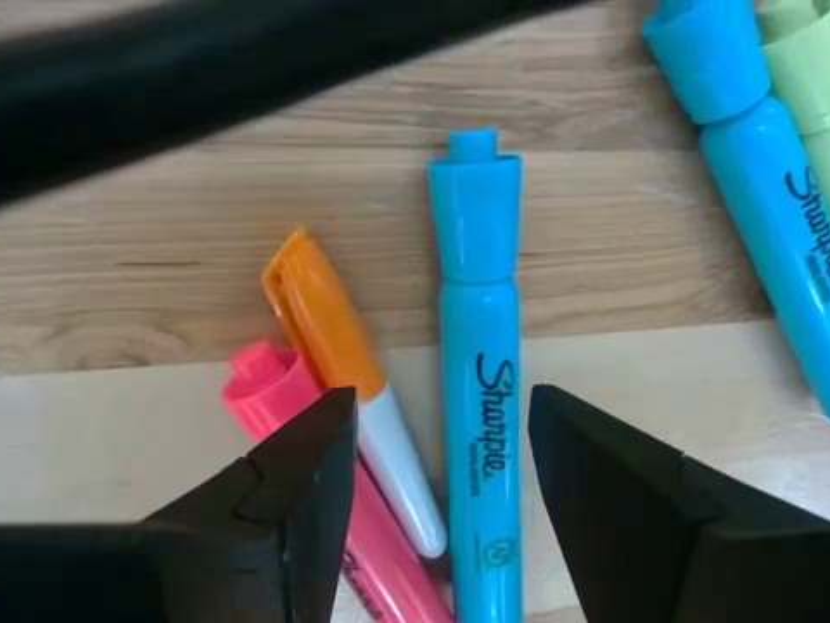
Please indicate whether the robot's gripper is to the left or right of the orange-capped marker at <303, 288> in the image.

Right.

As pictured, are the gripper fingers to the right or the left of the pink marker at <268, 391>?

Right.

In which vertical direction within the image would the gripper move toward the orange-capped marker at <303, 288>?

Up.

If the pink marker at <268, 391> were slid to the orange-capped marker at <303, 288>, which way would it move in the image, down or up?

Up.

